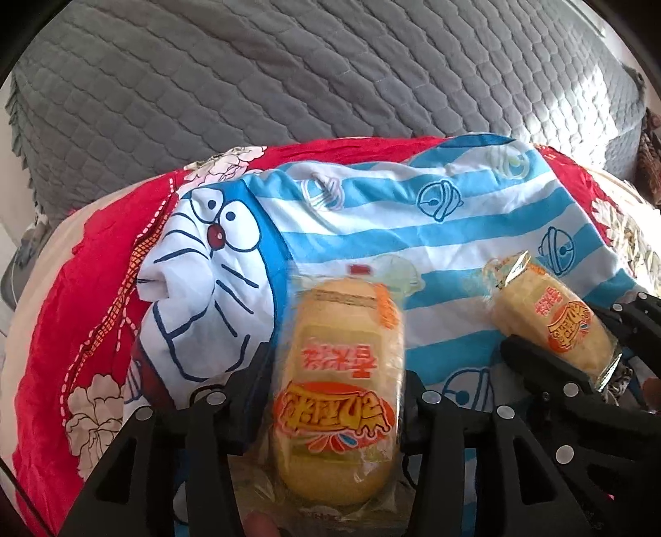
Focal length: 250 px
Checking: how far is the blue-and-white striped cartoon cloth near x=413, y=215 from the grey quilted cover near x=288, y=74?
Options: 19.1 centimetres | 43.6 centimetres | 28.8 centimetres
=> 28.8 centimetres
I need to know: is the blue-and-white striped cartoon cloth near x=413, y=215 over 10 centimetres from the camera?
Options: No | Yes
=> Yes
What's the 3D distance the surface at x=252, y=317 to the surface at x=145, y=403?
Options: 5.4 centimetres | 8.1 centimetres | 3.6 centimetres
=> 8.1 centimetres
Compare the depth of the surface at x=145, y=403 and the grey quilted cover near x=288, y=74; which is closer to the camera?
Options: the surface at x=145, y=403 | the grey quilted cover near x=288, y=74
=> the surface at x=145, y=403
